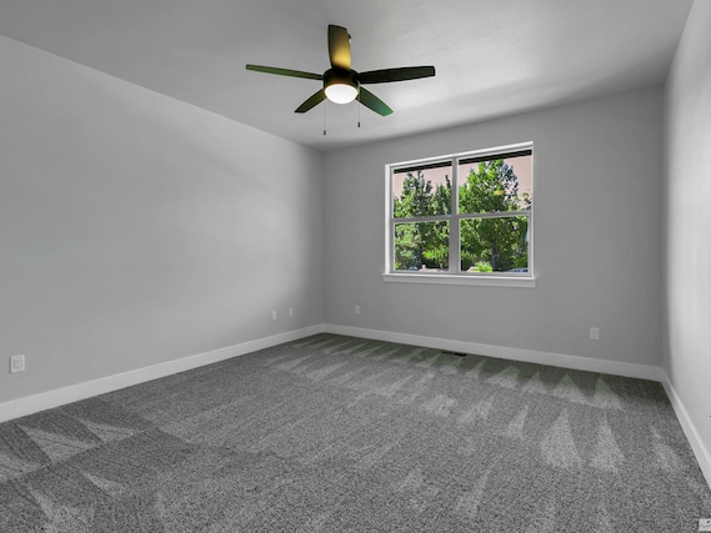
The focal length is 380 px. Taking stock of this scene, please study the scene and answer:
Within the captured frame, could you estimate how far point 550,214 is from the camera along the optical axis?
156 inches

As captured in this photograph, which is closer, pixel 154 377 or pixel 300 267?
pixel 154 377

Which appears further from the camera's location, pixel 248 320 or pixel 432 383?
pixel 248 320

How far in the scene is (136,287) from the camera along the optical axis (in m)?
3.39

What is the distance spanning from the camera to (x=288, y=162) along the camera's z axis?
4.99 meters

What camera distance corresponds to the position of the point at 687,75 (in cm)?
246

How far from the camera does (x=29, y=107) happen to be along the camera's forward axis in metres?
2.73

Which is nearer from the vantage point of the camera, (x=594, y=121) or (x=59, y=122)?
(x=59, y=122)

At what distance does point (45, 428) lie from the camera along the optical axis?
2491 millimetres

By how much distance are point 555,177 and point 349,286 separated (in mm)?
2851

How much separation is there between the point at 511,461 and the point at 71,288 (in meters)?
3.35

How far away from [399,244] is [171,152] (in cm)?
290

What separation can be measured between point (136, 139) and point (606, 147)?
437 cm

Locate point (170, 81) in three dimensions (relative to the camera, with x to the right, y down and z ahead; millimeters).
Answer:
(-1615, -1612, 3274)

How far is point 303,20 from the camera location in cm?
241

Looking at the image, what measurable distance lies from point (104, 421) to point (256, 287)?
219 cm

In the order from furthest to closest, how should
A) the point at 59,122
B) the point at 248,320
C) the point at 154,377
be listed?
the point at 248,320, the point at 154,377, the point at 59,122

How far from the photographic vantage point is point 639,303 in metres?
3.55

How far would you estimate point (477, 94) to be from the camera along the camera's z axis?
3534mm

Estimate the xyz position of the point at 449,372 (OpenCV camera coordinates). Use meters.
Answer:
(0.91, 1.04, 3.70)

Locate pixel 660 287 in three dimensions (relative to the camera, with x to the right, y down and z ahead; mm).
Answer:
(2746, 192, 3453)

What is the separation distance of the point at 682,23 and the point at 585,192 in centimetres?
154

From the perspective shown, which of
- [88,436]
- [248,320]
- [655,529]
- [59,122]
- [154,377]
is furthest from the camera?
[248,320]
